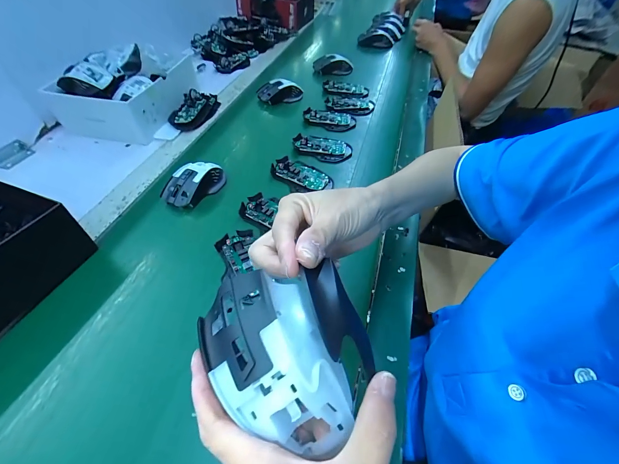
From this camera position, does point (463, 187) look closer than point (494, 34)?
Yes

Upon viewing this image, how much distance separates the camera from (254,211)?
0.442m

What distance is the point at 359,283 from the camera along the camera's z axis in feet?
1.254

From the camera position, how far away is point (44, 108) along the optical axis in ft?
1.896

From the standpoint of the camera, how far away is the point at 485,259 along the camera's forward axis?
535mm

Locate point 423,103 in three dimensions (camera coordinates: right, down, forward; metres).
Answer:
(0.283, -0.320, 0.709)

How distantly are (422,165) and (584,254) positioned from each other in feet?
0.592

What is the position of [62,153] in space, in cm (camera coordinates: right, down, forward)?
(-48.4, -15.5, 56.3)

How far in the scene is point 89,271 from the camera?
1.335 feet

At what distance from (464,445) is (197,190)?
1.467 feet

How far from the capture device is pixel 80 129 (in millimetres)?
584

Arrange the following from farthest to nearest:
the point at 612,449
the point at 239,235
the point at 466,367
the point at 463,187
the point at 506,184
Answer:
the point at 239,235 > the point at 463,187 > the point at 506,184 > the point at 466,367 > the point at 612,449

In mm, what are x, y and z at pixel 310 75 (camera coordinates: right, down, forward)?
(3, -446, 818)

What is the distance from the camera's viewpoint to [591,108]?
1.693m

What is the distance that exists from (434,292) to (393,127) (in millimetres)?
370

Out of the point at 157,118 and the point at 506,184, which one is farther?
the point at 157,118

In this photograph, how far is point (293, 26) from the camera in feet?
3.297

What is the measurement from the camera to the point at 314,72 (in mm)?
825

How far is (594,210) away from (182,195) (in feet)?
1.567

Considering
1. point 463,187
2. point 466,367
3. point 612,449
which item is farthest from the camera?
point 463,187

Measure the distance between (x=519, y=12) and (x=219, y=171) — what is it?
0.772m

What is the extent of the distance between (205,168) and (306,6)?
967mm

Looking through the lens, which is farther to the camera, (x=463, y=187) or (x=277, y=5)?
(x=277, y=5)
